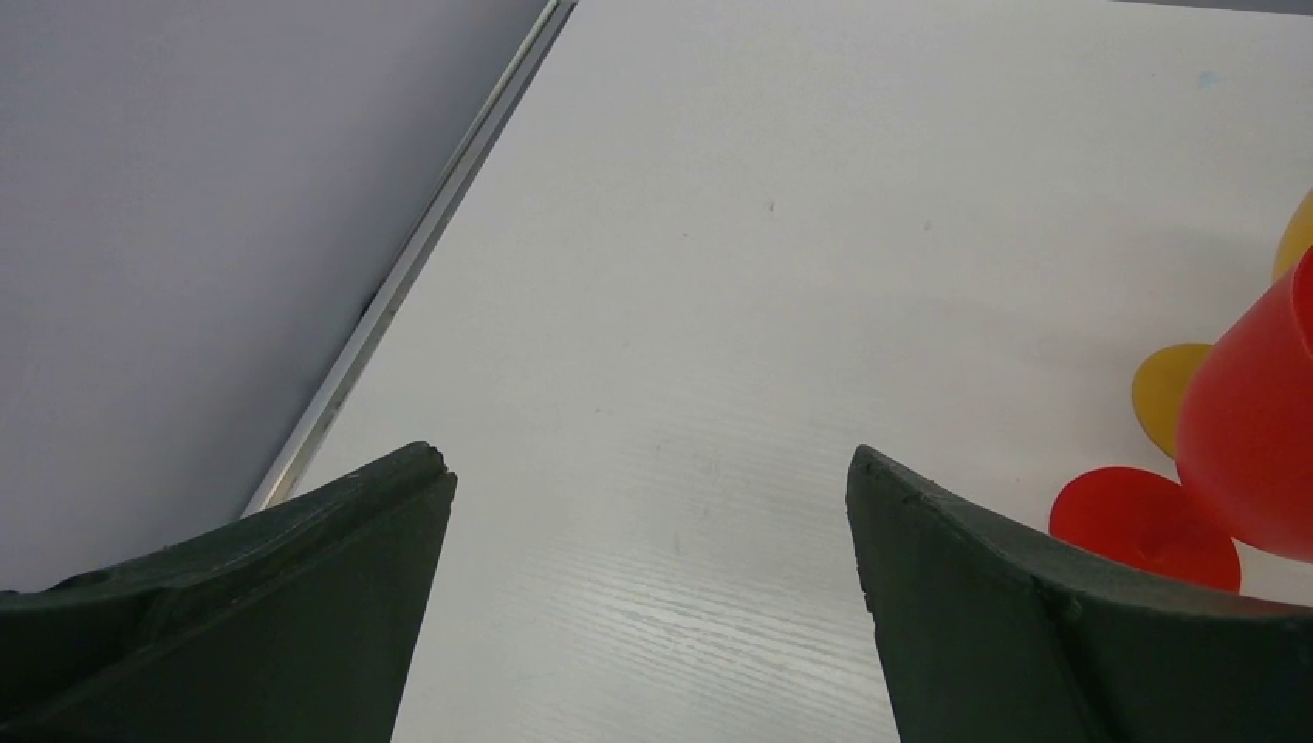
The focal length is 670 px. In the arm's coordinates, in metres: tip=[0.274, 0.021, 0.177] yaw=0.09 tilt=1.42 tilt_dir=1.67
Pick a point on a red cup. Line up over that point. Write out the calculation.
Red cup: pixel (1247, 406)
Going straight down, the gripper lands at: (692, 611)
Offset right in the picture ~ 0.151 m
Offset up in the picture ~ 0.019 m
Picture right, in the arm's axes = (cos(yaw), sin(yaw)) = (cos(0.09), sin(0.09)) = (0.996, 0.090)
Picture up, in the arm's axes = (-sin(yaw), cos(yaw)) = (-0.090, 0.996)
Move = offset right * picture right + offset up * picture up = 0.151 * (0.996, 0.090) + 0.019 * (-0.090, 0.996) = (0.149, 0.033) m
Goal = tip + move = (0.274, 0.021) + (0.149, 0.033) = (0.423, 0.054) m
Length of the move = sqrt(0.149**2 + 0.033**2) = 0.153 m
Already lined up (within 0.02 m)? 0.153 >= 0.02, so no
